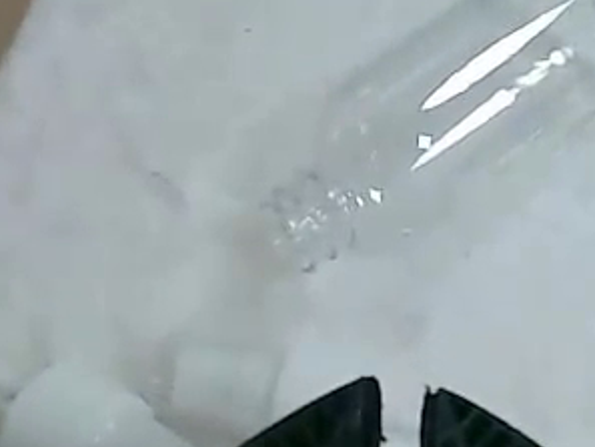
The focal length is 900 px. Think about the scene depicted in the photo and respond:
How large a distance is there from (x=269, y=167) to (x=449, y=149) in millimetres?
46

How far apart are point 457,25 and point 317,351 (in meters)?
0.107

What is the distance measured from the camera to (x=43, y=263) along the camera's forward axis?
0.216 m

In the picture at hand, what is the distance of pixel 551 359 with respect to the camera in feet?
0.646

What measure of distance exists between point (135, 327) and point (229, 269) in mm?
25

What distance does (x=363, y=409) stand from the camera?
0.128 meters

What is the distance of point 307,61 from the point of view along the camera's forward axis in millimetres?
248

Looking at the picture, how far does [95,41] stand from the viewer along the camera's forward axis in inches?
9.88

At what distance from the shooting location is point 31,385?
195 millimetres

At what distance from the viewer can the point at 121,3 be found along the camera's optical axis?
0.849 ft

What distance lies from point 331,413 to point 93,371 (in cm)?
8.8

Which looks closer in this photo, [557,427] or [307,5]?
[557,427]

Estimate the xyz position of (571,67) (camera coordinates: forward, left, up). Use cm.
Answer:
(24.5, -7.6, 4.4)

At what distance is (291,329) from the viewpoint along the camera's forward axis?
0.206 meters

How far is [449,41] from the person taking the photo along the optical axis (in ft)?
0.826

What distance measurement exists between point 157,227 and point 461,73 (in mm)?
92

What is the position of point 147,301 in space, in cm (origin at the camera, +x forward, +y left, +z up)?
(21.0, 3.3, -1.8)

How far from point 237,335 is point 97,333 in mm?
30

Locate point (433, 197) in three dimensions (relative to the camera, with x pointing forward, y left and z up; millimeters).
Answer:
(225, -34, 7)
